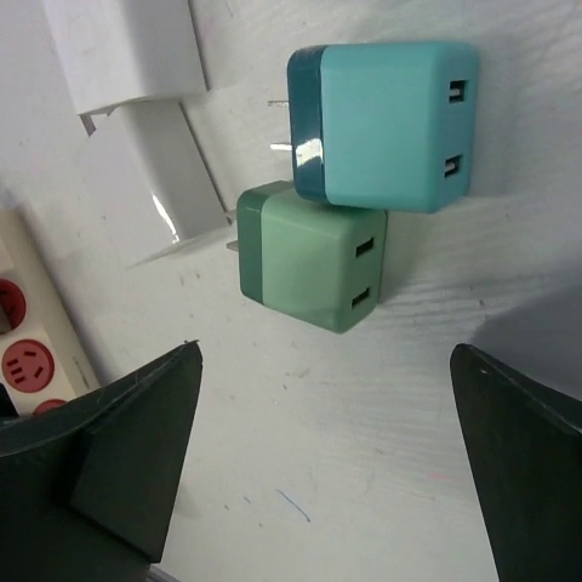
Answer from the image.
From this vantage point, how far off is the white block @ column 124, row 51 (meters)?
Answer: approx. 0.159 meters
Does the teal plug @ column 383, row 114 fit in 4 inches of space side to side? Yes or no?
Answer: yes
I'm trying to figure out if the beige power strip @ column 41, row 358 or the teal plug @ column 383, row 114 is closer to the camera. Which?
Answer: the teal plug
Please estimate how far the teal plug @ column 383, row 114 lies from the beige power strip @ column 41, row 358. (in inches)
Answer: approx. 11.8 inches
